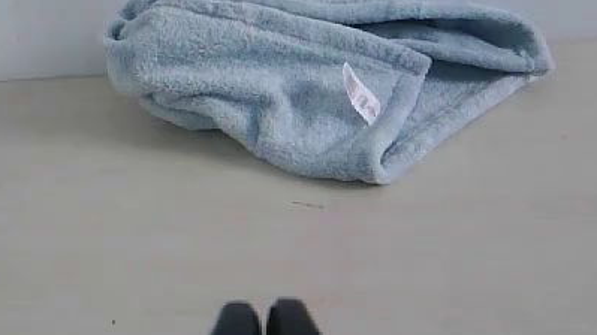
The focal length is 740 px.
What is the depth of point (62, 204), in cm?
55.2
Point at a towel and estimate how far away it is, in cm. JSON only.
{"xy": [341, 84], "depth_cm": 56.5}
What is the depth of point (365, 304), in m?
0.396
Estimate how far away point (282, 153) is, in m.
0.544
